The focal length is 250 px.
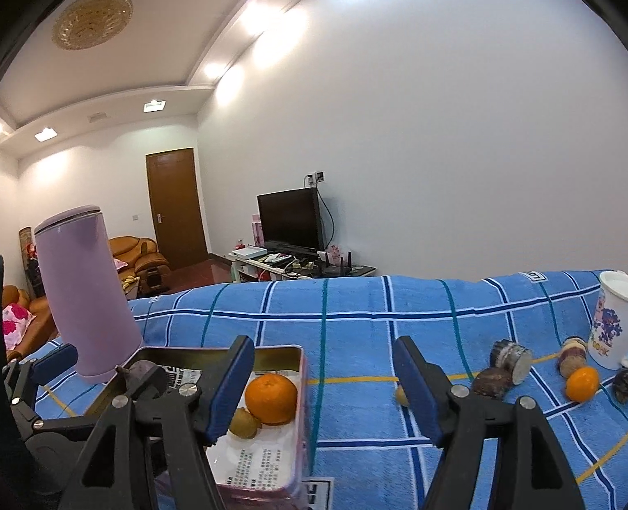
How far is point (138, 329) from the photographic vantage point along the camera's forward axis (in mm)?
309

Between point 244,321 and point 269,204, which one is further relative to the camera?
point 269,204

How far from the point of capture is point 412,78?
3.412 ft

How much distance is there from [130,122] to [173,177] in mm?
1391

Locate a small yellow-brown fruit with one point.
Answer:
[400,395]

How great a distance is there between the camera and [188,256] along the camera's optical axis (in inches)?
156.15

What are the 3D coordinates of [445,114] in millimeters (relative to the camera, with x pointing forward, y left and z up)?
(984, -639, 711)

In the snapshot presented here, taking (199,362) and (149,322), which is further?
(149,322)

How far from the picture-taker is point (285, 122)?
1.918 m

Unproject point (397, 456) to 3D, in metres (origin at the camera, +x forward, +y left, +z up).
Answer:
(0.130, -0.059, -0.143)

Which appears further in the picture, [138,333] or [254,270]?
[254,270]

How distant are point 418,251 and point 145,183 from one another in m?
4.087

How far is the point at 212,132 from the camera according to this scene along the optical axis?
125.29 inches

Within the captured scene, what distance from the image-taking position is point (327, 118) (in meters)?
1.577

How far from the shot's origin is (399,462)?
124 mm

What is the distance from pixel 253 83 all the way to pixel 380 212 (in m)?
2.012

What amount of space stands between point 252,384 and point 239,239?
9.984 ft

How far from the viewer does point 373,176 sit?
4.679 feet

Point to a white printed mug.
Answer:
(617, 321)

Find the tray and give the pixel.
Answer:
(300, 381)
